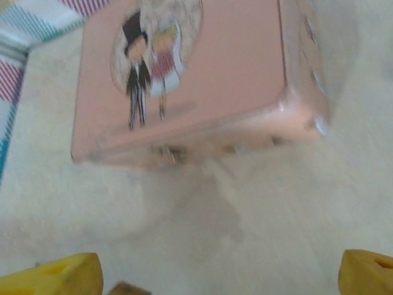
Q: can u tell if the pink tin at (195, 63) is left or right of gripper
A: left
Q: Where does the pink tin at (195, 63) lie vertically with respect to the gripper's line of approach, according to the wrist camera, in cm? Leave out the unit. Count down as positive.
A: -3
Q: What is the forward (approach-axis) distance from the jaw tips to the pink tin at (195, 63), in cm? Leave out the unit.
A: 18
